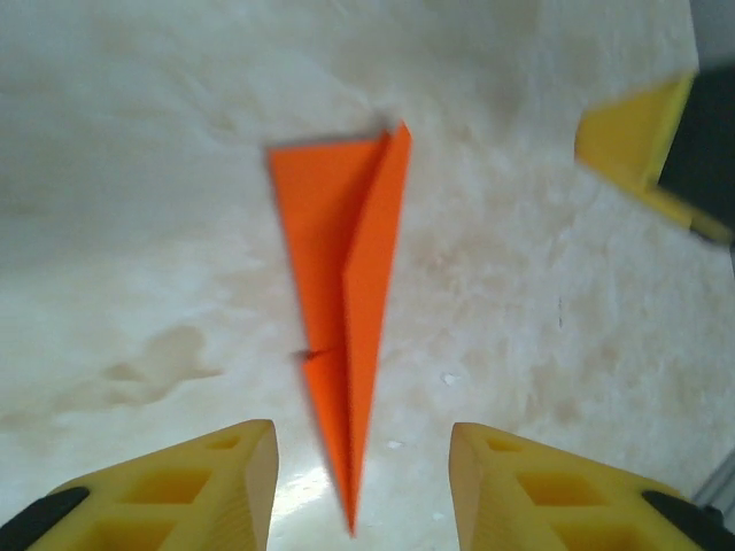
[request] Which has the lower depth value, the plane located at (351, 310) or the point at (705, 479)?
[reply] The plane located at (351, 310), it seems.
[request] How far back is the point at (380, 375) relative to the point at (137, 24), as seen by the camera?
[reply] Roughly 5.6 cm.
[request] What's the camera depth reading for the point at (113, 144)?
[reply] The point at (113, 144) sits about 18.1 cm away.
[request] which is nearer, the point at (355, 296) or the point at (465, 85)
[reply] The point at (355, 296).
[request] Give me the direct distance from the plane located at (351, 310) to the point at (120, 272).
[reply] I'd say 9.9 cm.
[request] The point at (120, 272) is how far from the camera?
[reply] The depth is 18.0 cm.
